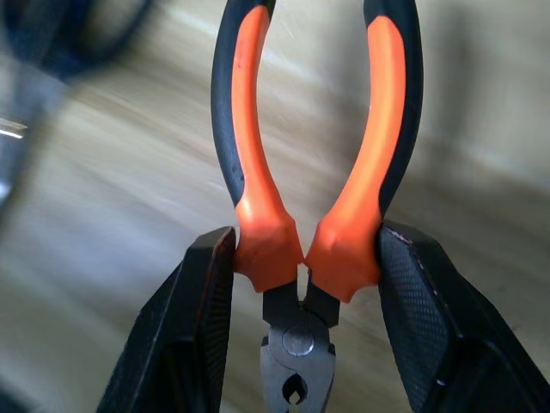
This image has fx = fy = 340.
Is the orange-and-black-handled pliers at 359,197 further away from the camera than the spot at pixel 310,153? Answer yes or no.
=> no
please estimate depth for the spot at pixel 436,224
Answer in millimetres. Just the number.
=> 125
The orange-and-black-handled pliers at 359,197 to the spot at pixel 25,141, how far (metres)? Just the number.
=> 0.164
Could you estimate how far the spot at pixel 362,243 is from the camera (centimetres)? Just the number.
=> 8.4
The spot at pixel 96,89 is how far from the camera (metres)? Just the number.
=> 0.156
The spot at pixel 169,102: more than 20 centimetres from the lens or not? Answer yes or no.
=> no
